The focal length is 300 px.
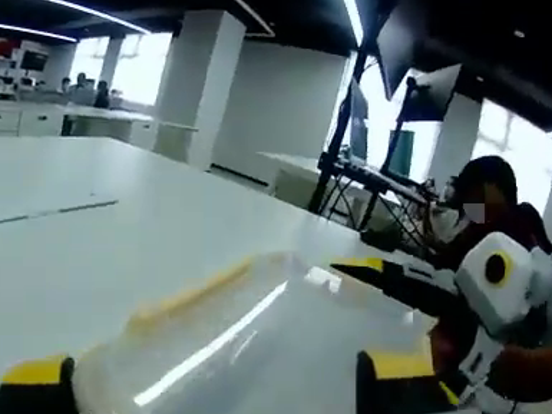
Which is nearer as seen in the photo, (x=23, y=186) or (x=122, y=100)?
(x=23, y=186)

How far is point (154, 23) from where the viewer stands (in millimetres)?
4584

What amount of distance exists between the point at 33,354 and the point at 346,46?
5.41m

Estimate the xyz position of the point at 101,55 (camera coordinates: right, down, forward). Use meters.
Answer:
(-3.561, -3.370, 5.092)

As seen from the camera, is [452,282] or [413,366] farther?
[452,282]

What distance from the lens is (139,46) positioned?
16.370ft

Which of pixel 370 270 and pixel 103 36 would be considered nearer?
pixel 370 270

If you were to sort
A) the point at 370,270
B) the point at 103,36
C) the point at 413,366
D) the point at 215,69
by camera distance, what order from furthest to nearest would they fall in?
the point at 103,36, the point at 215,69, the point at 370,270, the point at 413,366

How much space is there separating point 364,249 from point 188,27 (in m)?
4.62

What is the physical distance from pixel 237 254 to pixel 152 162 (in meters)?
0.55

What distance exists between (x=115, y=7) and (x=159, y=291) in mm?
5588

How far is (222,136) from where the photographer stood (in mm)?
5266

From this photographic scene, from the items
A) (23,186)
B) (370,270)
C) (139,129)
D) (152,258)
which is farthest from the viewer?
(139,129)

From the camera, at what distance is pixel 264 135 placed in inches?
201.12

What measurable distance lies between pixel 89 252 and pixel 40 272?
7.0 cm

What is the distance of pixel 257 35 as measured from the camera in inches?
189.72

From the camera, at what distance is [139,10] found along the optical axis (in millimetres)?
4031

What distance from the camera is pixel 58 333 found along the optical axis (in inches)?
6.43

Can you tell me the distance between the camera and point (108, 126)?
8.952ft

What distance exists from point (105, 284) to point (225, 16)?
183.97 inches

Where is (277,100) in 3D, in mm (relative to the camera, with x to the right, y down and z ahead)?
(75, -1819, 4999)

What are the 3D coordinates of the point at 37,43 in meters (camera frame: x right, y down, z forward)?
(-5.120, -3.908, 4.506)

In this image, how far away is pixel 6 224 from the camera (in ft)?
0.84
